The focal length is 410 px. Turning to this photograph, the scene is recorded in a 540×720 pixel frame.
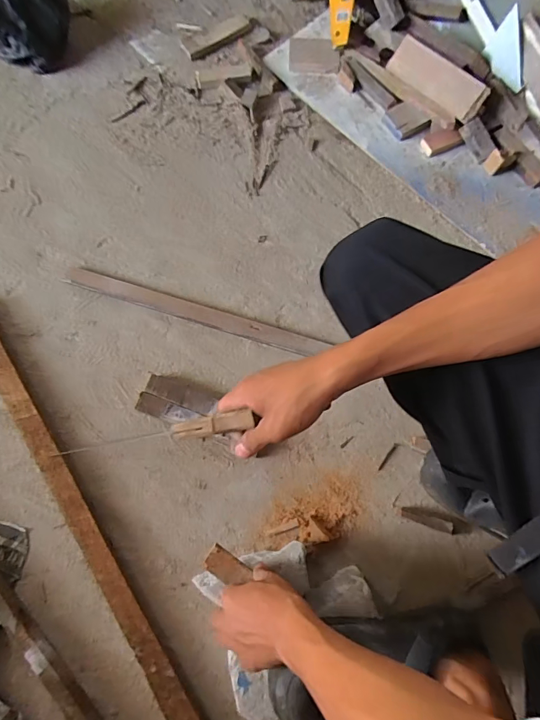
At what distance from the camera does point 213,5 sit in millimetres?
848

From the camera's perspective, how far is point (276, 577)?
45.8cm

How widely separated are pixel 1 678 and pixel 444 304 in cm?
74.7

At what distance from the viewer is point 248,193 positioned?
2.476 feet

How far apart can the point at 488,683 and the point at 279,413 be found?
35.5cm

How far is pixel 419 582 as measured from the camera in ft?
1.98

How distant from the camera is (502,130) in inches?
30.29

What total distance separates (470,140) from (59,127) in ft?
2.51

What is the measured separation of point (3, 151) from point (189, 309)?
47.5 cm

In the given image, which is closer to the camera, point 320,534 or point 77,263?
point 320,534

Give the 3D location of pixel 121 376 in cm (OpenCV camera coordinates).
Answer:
(-24.5, 2.8, 66.8)

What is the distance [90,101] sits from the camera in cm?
78.4

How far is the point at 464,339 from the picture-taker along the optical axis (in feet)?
1.08

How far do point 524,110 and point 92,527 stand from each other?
1.01 meters

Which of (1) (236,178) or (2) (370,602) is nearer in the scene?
(2) (370,602)

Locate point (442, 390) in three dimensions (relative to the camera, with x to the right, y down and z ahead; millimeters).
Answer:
(174, 33, 420)

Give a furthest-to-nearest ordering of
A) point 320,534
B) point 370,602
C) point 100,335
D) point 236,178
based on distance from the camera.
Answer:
1. point 236,178
2. point 100,335
3. point 320,534
4. point 370,602

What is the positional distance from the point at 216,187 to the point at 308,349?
1.131 feet

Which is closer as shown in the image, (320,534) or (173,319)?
(320,534)

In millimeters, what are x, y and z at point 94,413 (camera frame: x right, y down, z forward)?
(-284, 87, 651)

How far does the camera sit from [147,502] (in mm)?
620

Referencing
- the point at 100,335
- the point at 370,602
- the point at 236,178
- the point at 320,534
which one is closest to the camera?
the point at 370,602

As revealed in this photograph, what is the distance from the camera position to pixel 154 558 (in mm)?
602
